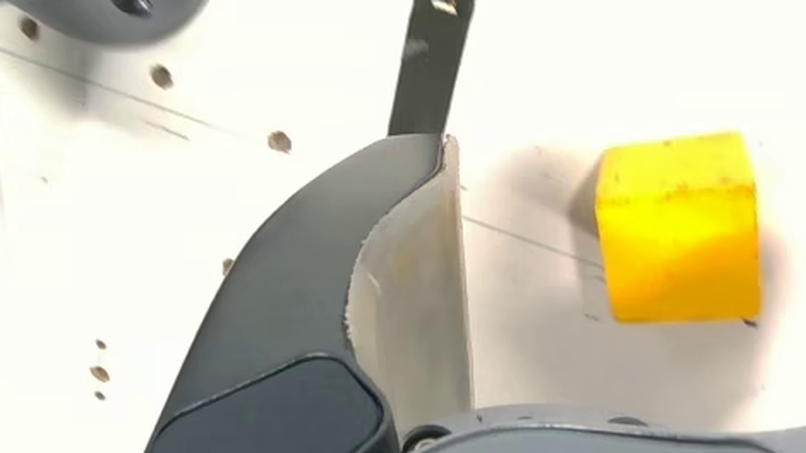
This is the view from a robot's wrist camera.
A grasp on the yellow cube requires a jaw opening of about 4.0 centimeters.
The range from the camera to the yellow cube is 17.4 centimeters.
